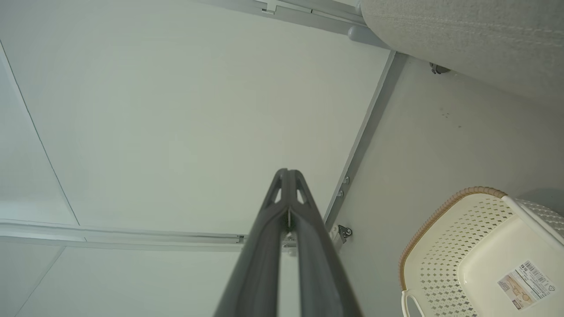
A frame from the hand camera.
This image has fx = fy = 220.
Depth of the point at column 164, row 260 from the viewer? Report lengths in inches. 35.3 inches
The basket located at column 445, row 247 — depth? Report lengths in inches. 17.1 inches
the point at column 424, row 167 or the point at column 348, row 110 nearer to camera the point at column 424, row 167
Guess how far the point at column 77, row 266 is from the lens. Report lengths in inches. 32.1 inches
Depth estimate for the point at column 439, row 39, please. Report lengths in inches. 9.2 inches
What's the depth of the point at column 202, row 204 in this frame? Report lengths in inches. 38.1 inches
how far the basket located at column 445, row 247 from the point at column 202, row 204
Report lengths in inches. 34.3 inches
